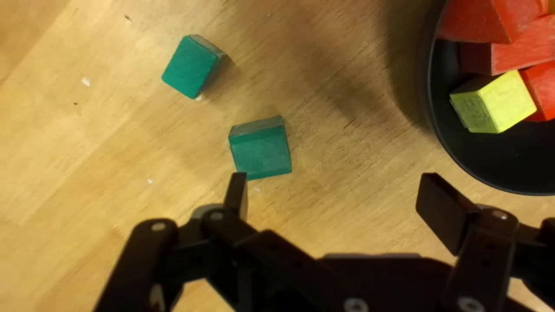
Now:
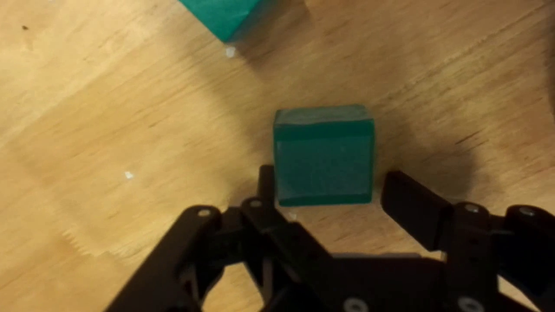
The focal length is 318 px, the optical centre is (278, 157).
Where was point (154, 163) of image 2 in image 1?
[164, 171]
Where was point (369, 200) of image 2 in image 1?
[291, 171]
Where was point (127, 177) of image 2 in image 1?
[149, 182]
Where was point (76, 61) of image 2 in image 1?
[108, 117]
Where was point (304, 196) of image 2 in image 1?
[254, 174]
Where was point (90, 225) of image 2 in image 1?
[130, 218]
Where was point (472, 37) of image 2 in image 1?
[334, 67]
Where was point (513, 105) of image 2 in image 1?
[369, 100]
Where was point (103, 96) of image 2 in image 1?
[127, 135]
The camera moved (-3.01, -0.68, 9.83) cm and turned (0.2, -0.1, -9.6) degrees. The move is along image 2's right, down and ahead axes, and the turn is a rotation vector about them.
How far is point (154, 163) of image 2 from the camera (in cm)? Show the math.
Same point in image 1: (164, 171)
Lens distortion: small
With the camera's turn undone = (164, 171) rotated by (-0.2, 0.1, 9.6) degrees = (164, 153)
Shift in x = 164 - 154 = 10 px
Pixels from centre = 164 - 278 = -114 px
Depth = (focal length · move right - pixels from centre · move ahead) / shift = (318 · (-3.01) - (-114) · 9.83) / 10 = (-957.18 - (-1120.62)) / 10 = 163.44 / 10 = 16.3 cm
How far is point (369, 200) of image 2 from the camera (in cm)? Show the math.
Same point in image 1: (291, 171)
Lens distortion: small
With the camera's turn undone = (291, 171) rotated by (-0.2, 0.1, 9.6) degrees = (289, 174)
Shift in x = 289 - 369 = -80 px
Pixels from centre = 289 - 278 = 11 px
Depth = (focal length · move right - pixels from centre · move ahead) / shift = (318 · (-3.01) - 11 · 9.83) / (-80) = (-957.18 - 108.13) / (-80) = -1065.31 / (-80) = 13.3 cm
